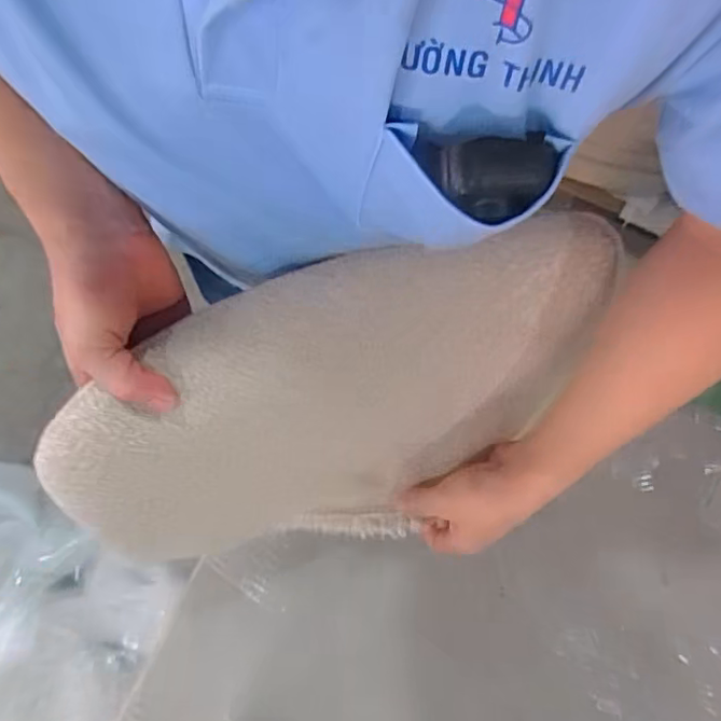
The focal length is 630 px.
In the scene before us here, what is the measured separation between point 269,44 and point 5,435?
1.365 m

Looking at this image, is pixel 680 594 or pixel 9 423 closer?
pixel 680 594

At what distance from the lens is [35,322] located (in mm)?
1404

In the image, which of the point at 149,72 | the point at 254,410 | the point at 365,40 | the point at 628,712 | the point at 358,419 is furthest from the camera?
the point at 628,712

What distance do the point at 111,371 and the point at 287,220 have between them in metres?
0.141

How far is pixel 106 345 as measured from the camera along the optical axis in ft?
1.240

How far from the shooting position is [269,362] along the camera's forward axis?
1.361 ft

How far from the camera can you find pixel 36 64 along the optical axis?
10.40 inches

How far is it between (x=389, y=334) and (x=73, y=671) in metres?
0.622

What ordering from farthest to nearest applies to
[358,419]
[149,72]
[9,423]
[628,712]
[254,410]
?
[9,423]
[628,712]
[358,419]
[254,410]
[149,72]

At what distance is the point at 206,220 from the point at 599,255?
27.0 cm

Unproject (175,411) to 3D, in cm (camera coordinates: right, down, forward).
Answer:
(-12.1, 3.3, 41.0)

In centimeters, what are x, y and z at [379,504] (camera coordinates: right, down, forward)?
(1.8, 13.1, 57.0)

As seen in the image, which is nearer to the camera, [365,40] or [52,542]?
[365,40]

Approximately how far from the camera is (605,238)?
0.437 m

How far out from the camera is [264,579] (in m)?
0.611

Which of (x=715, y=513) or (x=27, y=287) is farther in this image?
(x=27, y=287)

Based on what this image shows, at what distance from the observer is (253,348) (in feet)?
1.343

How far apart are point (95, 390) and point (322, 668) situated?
37.0cm

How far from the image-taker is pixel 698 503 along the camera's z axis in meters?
0.613

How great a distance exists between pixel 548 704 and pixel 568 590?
0.343ft

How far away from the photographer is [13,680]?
75.0 cm

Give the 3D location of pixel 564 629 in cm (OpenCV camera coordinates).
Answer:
(19.5, 25.8, 59.8)
